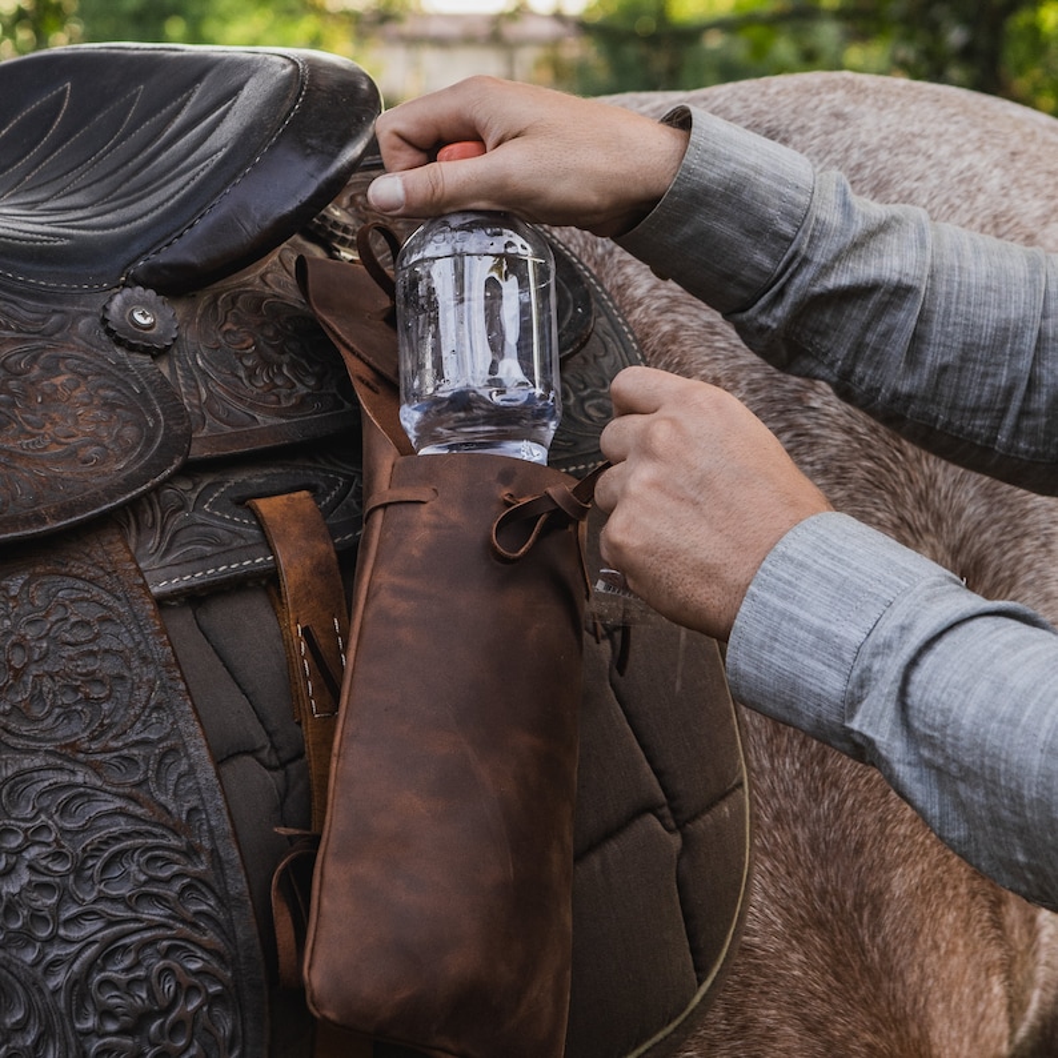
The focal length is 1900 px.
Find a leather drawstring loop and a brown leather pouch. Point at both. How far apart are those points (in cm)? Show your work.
Leather drawstring loop: at (542, 515), depth ≈ 77.5 cm
Brown leather pouch: at (447, 734), depth ≈ 75.0 cm
Difference in the image plane ≈ 9.5 cm
Depth difference = 77.5 - 75.0 = 2.5 cm
Total distance = sqrt(difference in the image plane^2 + depth difference^2) = sqrt(9.5^2 + 2.5^2) = 9.8 cm
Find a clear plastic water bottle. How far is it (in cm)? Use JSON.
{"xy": [479, 337], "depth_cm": 82.6}
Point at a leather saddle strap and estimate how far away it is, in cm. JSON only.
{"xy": [309, 625], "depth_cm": 83.0}
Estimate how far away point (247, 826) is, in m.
0.80
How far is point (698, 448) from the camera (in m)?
0.75
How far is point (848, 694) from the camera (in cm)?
71.1
